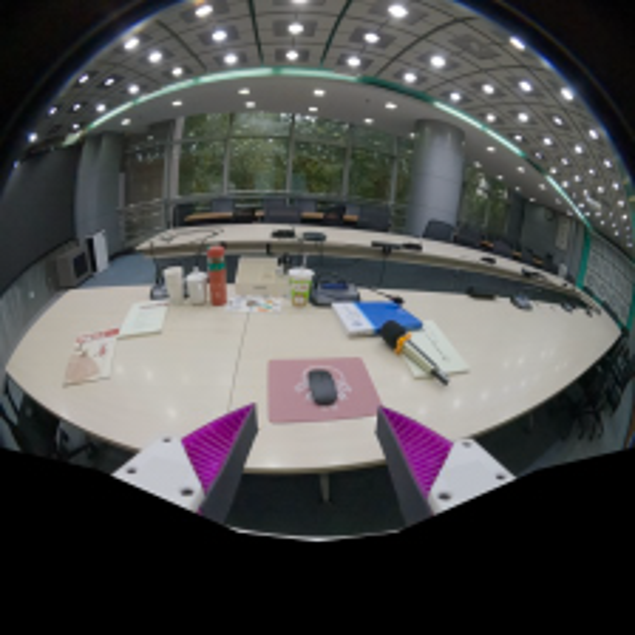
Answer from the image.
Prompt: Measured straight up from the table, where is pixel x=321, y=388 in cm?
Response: 2.1

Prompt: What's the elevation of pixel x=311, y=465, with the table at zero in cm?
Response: 0.0

